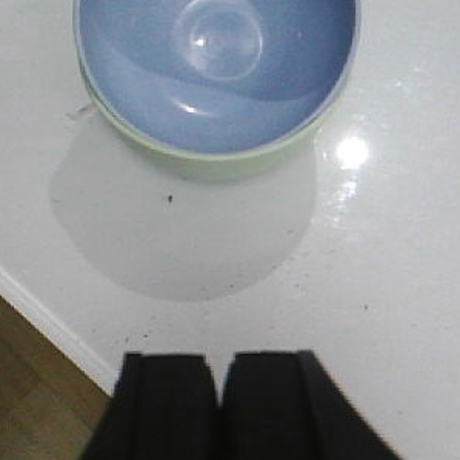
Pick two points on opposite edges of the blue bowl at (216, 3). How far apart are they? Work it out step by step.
Physical size: about 13.1 cm
Opposite edges: (74, 17), (356, 17)
Size in pixels = 356 - 74 = 282 px
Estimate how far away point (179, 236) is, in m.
0.383
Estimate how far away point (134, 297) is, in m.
0.369
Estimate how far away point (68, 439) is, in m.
1.035
